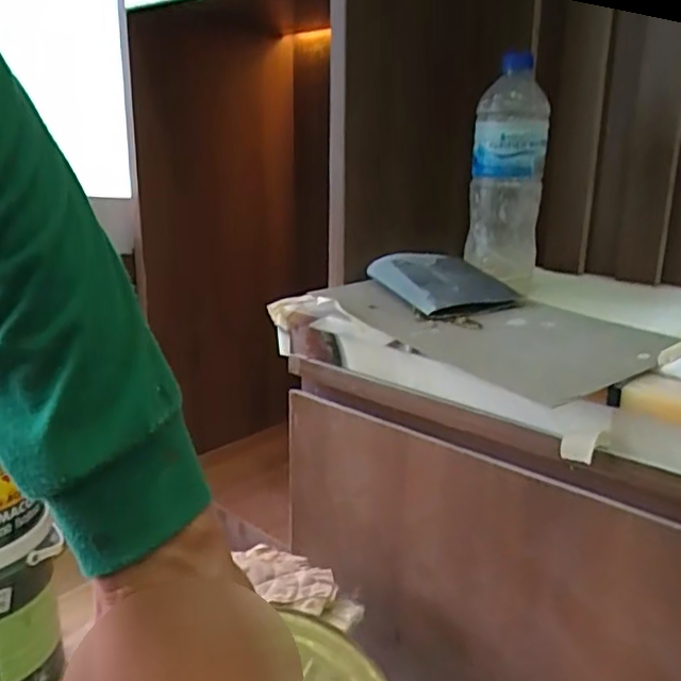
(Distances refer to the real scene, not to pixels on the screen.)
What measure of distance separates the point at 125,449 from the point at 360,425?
45.3 centimetres

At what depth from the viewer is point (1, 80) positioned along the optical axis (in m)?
0.262

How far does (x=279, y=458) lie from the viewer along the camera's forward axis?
121.0 centimetres

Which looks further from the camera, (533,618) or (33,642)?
(33,642)

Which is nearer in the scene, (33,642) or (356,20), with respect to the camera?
(33,642)

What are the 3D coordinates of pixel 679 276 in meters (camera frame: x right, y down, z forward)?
(0.444, -0.084, 0.873)

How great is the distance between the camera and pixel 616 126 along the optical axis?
93.7cm

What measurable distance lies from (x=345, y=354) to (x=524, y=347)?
0.601 ft

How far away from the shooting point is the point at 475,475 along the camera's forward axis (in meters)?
0.592

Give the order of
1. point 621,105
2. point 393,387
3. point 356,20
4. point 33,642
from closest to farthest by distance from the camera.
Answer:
point 393,387
point 33,642
point 356,20
point 621,105

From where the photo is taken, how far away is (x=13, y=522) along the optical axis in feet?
2.267

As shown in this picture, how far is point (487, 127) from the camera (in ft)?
2.479

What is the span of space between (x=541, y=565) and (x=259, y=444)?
76.6cm

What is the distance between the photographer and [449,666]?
661mm

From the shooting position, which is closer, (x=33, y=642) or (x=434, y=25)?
(x=33, y=642)

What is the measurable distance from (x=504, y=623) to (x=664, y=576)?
16.9 cm

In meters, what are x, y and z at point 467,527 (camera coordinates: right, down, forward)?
(0.116, 0.171, 0.611)

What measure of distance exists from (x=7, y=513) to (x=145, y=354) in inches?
20.22

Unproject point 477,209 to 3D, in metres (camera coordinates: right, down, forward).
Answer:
(0.158, -0.151, 0.768)

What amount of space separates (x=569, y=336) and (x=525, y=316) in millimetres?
65

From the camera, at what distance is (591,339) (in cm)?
56.8

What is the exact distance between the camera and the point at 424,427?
2.048 ft

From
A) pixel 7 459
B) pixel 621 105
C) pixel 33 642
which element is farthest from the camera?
pixel 621 105
